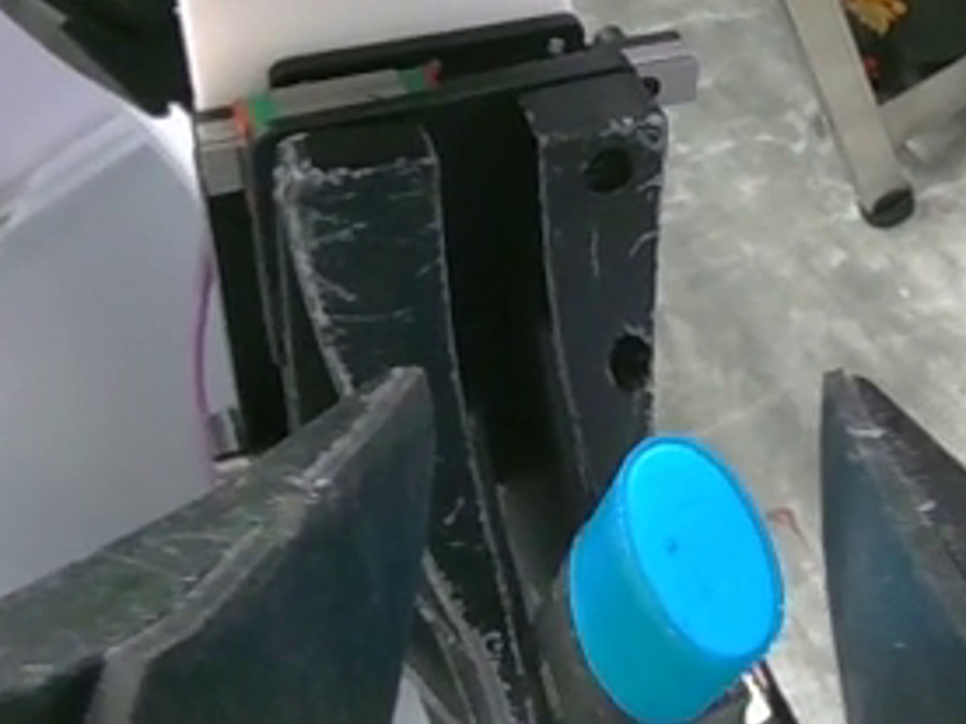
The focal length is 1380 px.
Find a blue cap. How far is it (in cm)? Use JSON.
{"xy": [677, 571], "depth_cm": 14.1}
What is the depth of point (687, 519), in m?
0.144
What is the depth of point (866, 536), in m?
0.107
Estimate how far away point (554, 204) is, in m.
0.205
